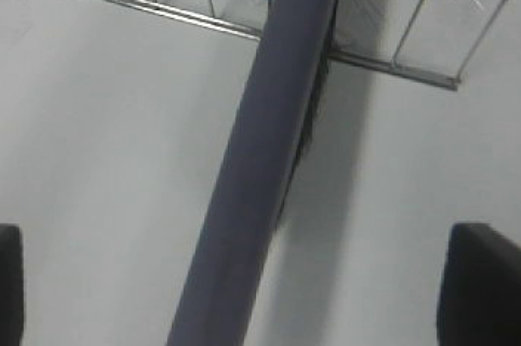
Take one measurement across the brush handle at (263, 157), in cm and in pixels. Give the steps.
Actual size ≈ 2.8 cm
Edges: (227, 147), (291, 166)
Size in pixels = sqrt((291 - 227)^2 + (166 - 147)^2) = 67 px
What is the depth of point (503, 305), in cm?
9.8
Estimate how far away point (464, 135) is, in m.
0.415
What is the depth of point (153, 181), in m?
0.422
